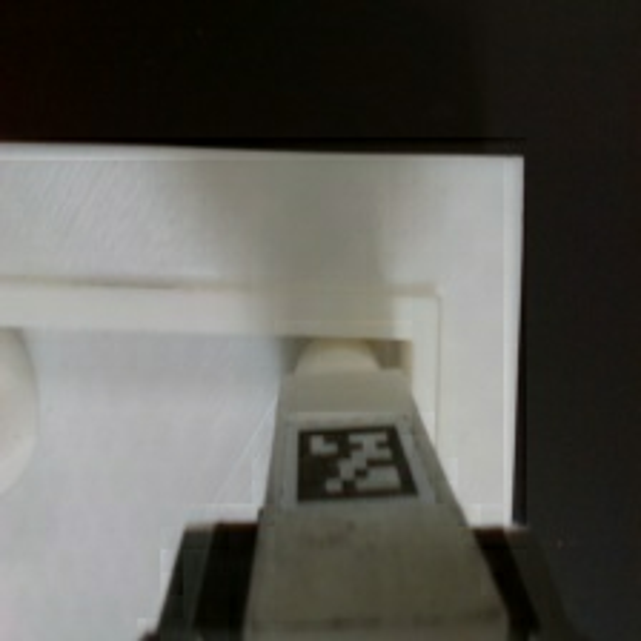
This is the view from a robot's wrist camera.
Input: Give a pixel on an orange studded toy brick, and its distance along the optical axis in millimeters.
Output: not in view
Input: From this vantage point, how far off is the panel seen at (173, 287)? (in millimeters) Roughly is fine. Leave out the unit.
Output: 118
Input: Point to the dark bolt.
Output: not in view
